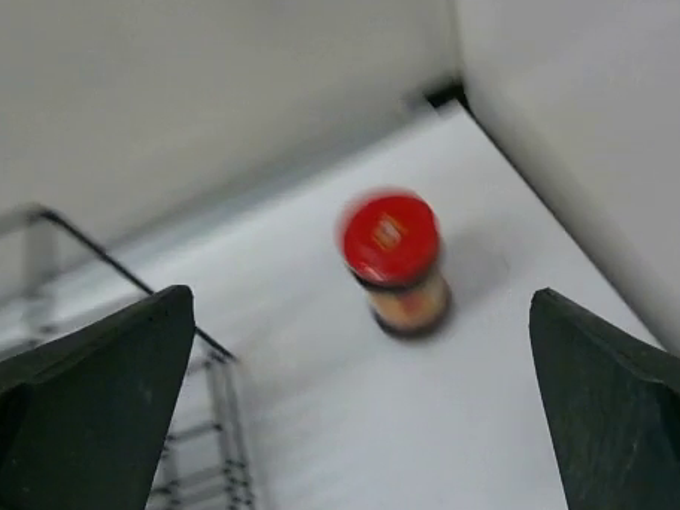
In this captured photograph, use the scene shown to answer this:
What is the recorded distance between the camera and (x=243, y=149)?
1.906 ft

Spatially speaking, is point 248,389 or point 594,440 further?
point 248,389

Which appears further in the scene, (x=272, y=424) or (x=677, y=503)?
(x=272, y=424)

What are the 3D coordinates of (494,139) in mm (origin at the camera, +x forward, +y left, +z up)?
(588, -159, 119)

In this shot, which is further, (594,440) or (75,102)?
(75,102)

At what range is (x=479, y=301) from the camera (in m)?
0.47

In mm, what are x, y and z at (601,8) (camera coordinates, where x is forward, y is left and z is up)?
(314, -148, 140)

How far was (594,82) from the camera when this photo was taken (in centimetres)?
36.3

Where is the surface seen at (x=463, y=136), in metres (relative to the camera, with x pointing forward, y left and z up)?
(0.543, -0.116, 0.112)

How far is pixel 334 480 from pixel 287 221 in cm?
23.0

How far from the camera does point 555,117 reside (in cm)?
43.8

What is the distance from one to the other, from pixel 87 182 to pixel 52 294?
123 millimetres

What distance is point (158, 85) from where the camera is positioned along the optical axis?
0.48 metres

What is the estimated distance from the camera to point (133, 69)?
1.499 ft

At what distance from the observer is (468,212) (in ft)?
1.66

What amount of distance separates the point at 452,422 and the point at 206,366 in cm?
20.6

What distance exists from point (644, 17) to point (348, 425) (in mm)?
337

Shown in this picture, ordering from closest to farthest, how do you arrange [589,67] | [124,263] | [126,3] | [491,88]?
[589,67]
[126,3]
[491,88]
[124,263]

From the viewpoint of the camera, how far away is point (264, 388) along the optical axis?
0.48m

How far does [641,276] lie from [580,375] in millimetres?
377

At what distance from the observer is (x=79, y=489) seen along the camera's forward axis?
100 mm

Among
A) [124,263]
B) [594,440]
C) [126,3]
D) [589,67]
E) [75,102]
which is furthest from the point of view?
[124,263]

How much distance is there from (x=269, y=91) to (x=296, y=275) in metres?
0.17
